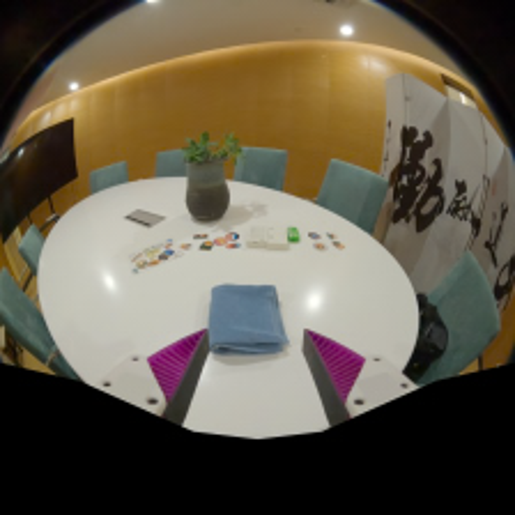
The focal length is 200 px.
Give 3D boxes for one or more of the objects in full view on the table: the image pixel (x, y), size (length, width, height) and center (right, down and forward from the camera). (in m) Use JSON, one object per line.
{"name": "folded blue towel", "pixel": [242, 318], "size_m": [0.166, 0.166, 0.053], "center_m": [-0.025, 0.148, 0.457]}

